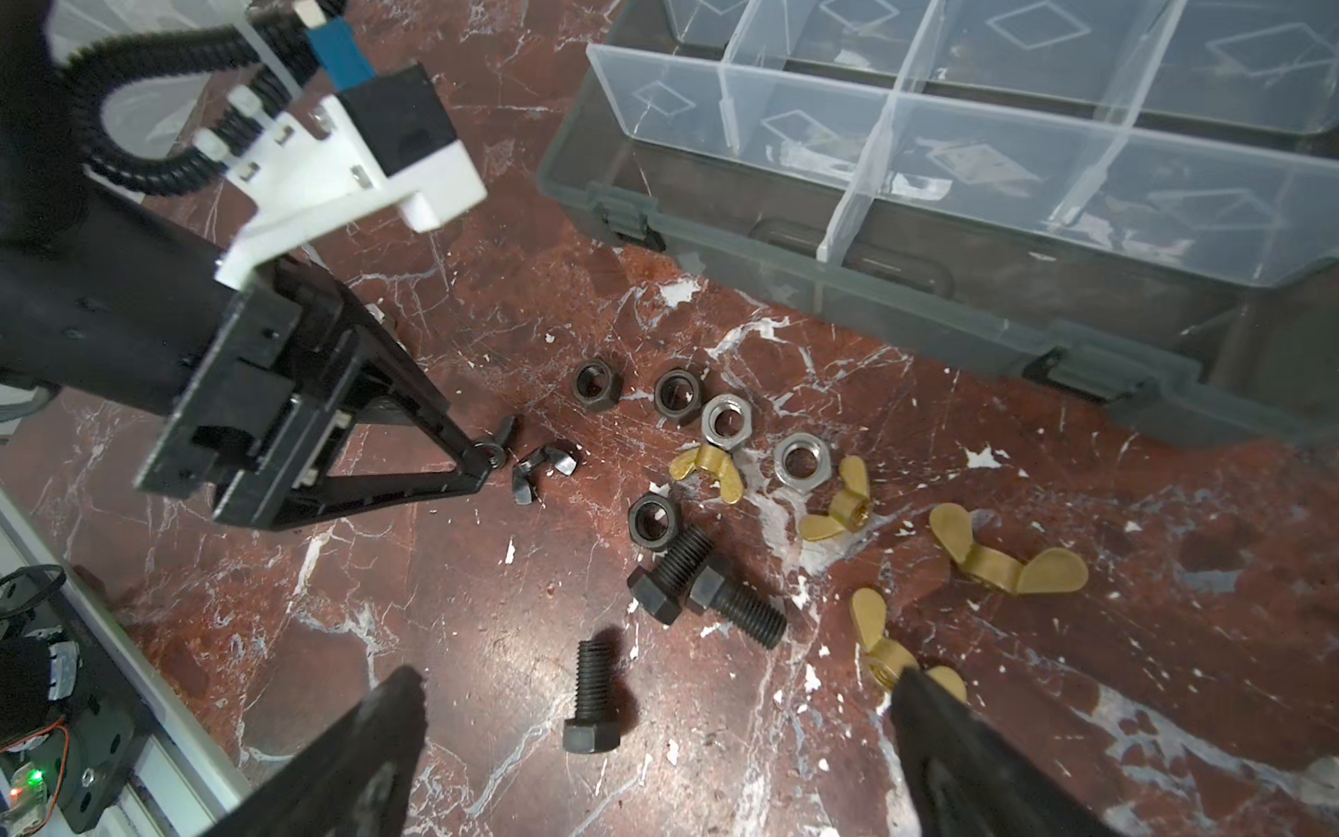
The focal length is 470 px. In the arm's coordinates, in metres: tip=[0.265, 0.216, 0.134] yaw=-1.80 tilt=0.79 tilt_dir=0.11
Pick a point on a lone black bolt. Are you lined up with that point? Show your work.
Lone black bolt: at (594, 674)
Going straight down, the gripper lands at: (732, 624)
Error right in the image ~ -0.062 m
Error up in the image ~ -0.022 m
Image right, in the arm's axes = (cos(yaw), sin(yaw)) = (cos(-1.80), sin(-1.80)) = (-0.227, -0.974)
Image up, in the arm's axes = (-sin(yaw), cos(yaw)) = (0.974, -0.227)
Move = error right * image right + error up * image up = -0.062 * (-0.227, -0.974) + (-0.022) * (0.974, -0.227) = (-0.007, 0.065) m
New position = tip + move = (0.265, 0.216) + (-0.007, 0.065) = (0.258, 0.281) m
Distance to move = sqrt((-0.007)**2 + 0.065**2) = 0.065 m
Lined up (within 0.02 m)? 0.065 >= 0.02, so no
